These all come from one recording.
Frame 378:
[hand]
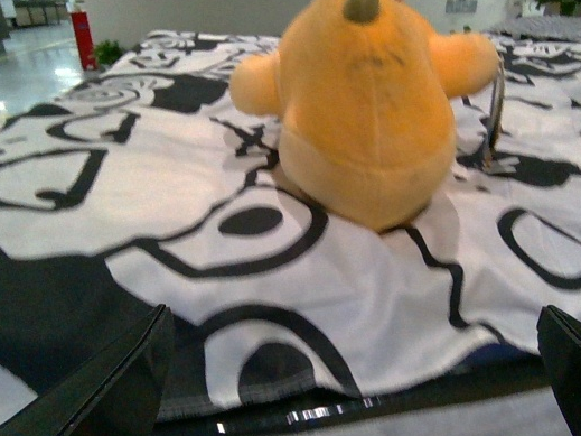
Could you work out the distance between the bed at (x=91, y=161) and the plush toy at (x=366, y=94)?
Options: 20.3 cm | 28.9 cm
20.3 cm

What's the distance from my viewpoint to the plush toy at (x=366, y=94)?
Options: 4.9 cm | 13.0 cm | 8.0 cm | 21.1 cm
21.1 cm

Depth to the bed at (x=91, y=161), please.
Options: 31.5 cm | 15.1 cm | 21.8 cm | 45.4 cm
31.5 cm

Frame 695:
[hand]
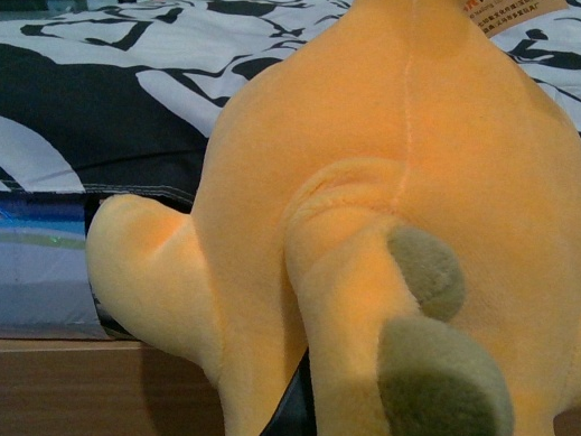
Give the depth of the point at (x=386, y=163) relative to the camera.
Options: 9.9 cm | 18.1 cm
9.9 cm

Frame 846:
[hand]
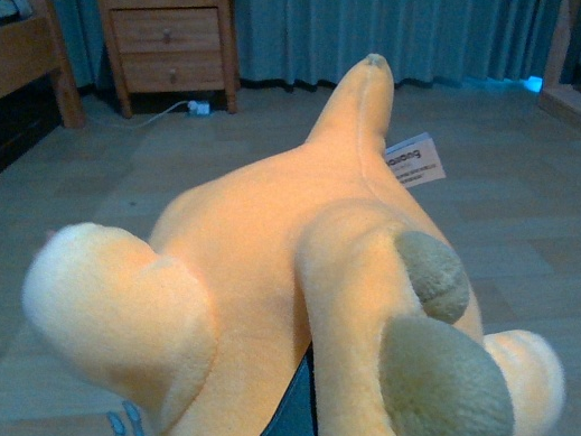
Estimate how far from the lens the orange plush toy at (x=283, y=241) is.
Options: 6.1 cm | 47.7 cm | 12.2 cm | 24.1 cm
12.2 cm

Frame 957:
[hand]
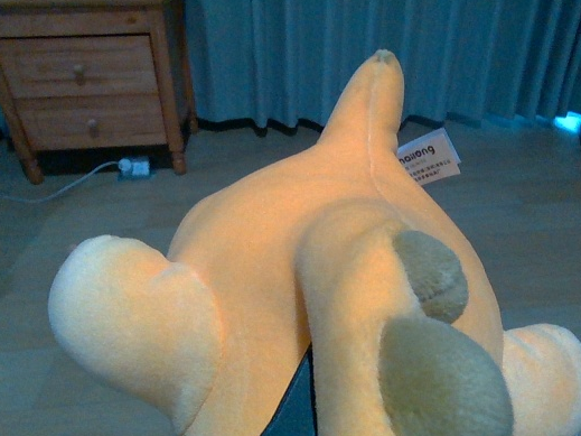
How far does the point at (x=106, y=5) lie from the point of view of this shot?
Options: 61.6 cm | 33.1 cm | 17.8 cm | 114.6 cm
114.6 cm

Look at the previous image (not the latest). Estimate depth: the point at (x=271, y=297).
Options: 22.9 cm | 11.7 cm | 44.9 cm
11.7 cm

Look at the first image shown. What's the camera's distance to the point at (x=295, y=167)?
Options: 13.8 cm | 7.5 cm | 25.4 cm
25.4 cm

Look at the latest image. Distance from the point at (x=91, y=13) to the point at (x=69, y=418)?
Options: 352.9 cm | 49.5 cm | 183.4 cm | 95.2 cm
95.2 cm

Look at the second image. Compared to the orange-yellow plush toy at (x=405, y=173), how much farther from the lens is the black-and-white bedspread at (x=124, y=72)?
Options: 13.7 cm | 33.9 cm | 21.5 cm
13.7 cm

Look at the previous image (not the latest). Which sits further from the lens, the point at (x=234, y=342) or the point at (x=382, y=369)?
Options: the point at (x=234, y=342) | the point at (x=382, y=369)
the point at (x=234, y=342)

